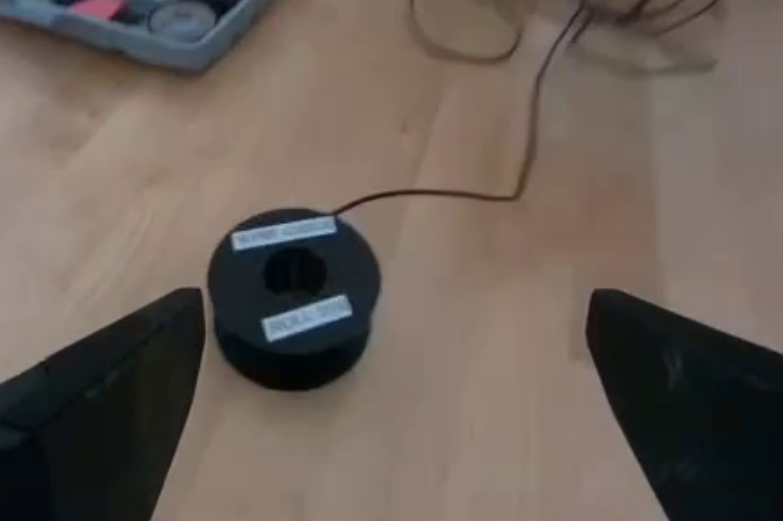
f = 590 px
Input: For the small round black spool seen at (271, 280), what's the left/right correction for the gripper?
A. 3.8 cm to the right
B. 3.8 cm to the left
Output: B.
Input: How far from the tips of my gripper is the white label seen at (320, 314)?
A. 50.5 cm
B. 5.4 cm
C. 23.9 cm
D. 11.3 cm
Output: D.
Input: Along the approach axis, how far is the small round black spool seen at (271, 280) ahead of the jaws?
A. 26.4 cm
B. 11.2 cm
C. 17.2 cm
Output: B.
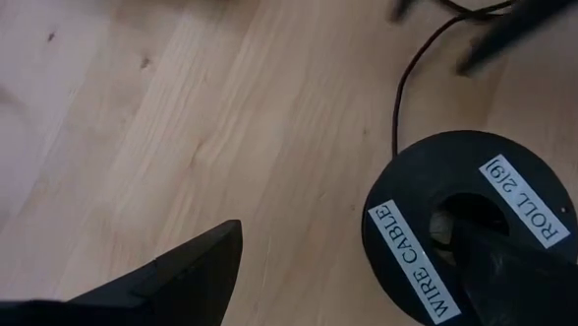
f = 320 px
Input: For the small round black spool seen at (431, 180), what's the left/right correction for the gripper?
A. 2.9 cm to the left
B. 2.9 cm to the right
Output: B.
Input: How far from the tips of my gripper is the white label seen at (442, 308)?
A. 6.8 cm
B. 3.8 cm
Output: B.
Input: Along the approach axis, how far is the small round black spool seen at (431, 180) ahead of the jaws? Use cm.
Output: 0.6 cm
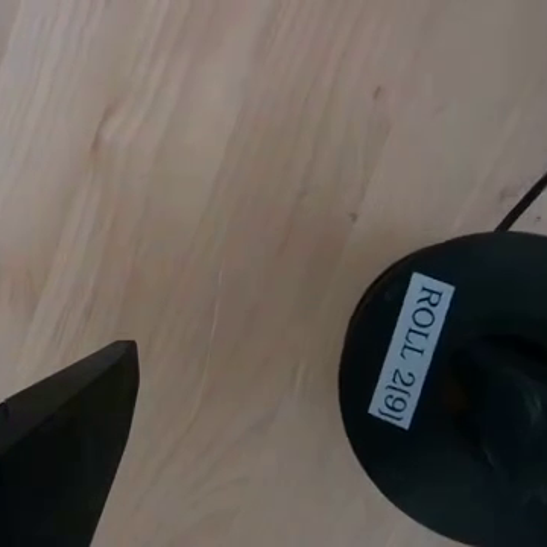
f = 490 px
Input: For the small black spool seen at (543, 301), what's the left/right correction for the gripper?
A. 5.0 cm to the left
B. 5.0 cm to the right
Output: B.
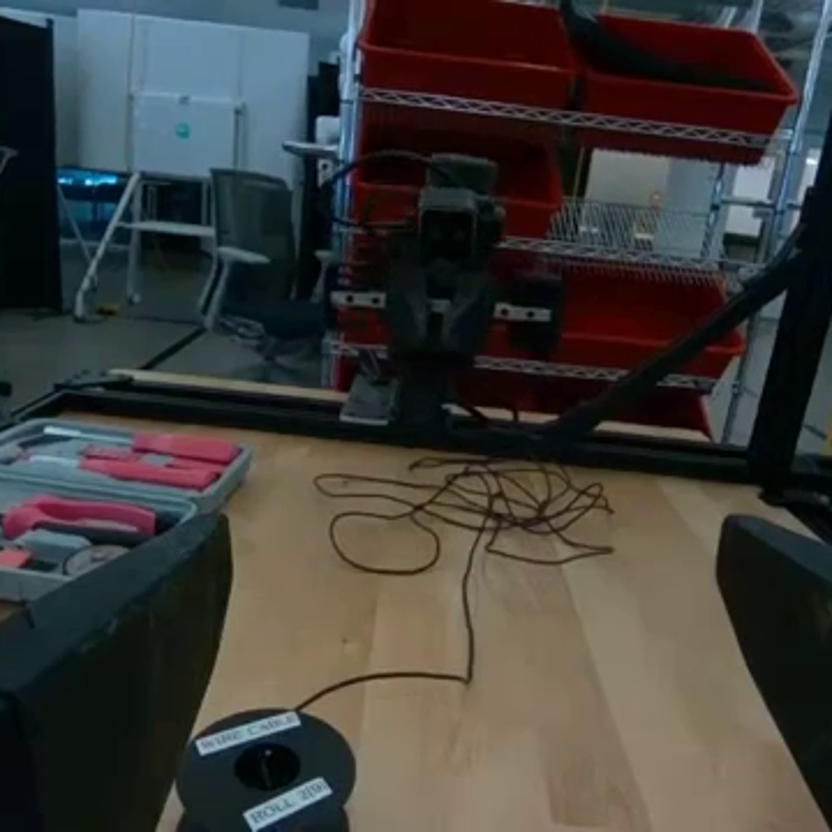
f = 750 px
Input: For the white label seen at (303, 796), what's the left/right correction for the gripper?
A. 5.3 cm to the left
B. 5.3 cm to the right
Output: A.
